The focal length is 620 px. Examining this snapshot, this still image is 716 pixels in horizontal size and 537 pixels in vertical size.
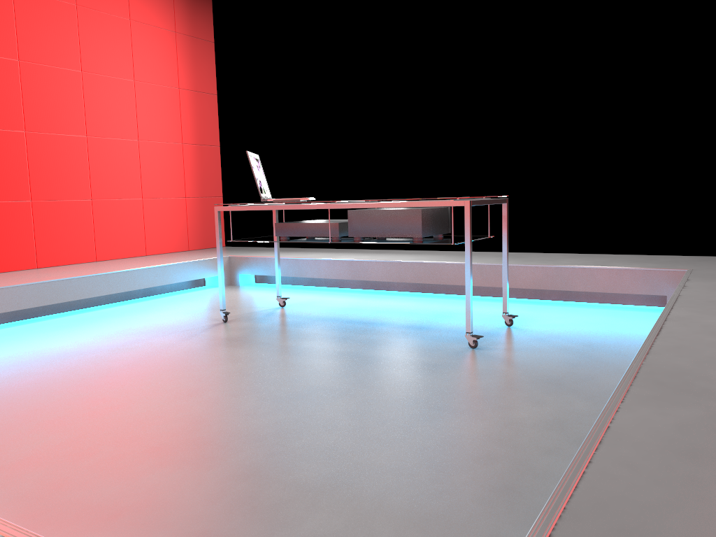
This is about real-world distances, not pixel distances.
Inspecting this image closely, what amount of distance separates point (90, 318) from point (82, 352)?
0.96 metres

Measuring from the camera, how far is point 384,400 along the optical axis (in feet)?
7.06

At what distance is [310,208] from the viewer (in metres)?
3.21

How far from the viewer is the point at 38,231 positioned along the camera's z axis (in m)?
4.60

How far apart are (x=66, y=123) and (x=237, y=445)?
3.87m

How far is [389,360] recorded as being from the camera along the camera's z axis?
2676mm

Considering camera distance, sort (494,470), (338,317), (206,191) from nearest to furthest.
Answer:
(494,470), (338,317), (206,191)

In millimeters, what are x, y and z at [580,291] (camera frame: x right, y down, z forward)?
(1341, 137, 3745)

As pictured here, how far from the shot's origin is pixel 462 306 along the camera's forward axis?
3.91 m

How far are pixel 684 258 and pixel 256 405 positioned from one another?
3132mm

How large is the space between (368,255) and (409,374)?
2.46 meters

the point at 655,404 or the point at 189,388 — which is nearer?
the point at 655,404

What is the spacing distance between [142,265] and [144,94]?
66.2 inches

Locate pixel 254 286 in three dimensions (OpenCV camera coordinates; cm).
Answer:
(-86, 15, 513)

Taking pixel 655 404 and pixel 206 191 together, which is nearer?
pixel 655 404

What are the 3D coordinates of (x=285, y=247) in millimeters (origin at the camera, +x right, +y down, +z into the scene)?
(-688, -196, 5891)

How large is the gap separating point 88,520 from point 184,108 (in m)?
4.94

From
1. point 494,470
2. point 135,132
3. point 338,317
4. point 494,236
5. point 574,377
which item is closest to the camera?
point 494,470

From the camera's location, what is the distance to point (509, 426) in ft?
6.14

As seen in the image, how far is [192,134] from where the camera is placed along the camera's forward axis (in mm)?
5863

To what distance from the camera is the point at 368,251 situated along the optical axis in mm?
5235

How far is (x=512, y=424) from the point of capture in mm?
1895
